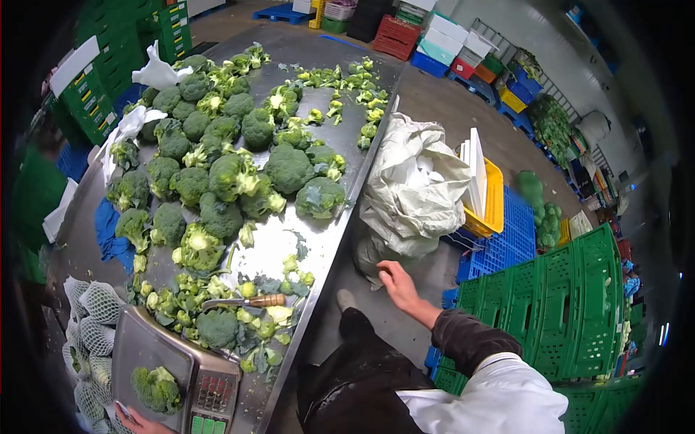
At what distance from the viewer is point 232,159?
0.42 meters

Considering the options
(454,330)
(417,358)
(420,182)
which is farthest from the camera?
(417,358)

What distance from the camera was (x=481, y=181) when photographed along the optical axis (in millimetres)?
1568

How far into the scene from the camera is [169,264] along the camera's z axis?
17.70 inches

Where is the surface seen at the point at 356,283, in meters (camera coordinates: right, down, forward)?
(0.054, 0.420, 1.376)

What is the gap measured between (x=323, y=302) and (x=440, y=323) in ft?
2.90

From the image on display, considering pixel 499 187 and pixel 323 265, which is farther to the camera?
pixel 499 187

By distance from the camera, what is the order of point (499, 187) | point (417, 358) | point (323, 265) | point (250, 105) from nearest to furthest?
point (323, 265) → point (250, 105) → point (417, 358) → point (499, 187)

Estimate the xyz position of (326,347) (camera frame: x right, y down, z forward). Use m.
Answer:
(-0.126, 0.781, 1.161)

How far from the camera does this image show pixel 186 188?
0.44 m

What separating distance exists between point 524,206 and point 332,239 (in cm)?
243.6

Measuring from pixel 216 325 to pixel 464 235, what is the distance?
1430mm

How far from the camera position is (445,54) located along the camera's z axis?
2294 millimetres

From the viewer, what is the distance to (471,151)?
112.9 centimetres

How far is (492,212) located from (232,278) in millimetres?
1621

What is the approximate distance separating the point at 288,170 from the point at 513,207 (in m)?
2.30

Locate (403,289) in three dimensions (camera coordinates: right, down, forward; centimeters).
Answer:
(12.6, 16.3, 47.1)

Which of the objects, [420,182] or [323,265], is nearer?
[323,265]

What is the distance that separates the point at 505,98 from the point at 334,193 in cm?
425.6

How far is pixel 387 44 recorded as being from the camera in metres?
2.59

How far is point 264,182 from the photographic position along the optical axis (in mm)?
507

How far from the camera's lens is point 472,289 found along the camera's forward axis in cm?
120.8

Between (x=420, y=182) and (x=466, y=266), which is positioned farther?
(x=466, y=266)
